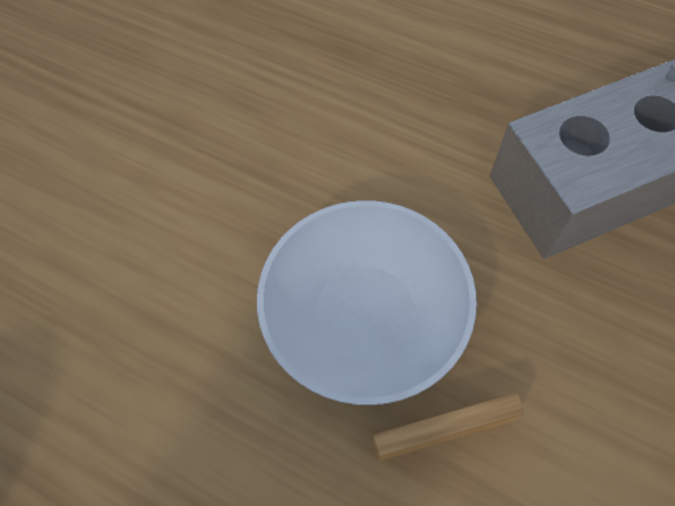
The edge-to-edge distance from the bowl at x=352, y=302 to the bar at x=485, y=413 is 1.1 centimeters.
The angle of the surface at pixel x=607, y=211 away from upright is 0 degrees.
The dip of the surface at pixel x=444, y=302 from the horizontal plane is 41 degrees.
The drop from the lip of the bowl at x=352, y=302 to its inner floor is 2.3 centimeters.
